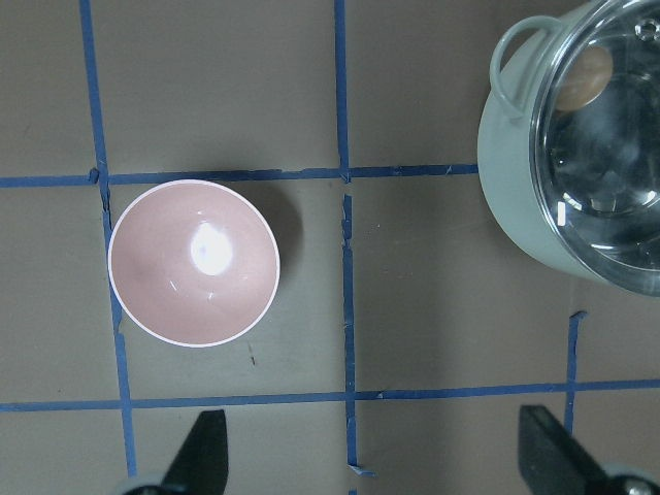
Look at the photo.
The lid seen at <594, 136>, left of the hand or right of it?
right
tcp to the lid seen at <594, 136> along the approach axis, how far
28.2 cm
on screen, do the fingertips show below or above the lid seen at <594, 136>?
below
